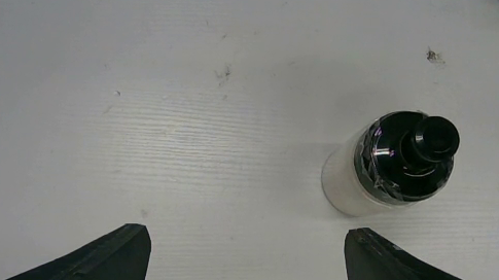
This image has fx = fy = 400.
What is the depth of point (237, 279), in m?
0.331
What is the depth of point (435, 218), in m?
0.351
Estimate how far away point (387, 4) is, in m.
0.377
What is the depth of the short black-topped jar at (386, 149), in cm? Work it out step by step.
True size ≈ 5.6 cm
Endpoints: (377, 119), (405, 205)
Size in the image = sqrt((405 - 377)^2 + (205 - 119)^2) = 90 px
Distance from the camera = focal length * true size / size in the image = 400 * 5.6 / 90 = 24.9 cm
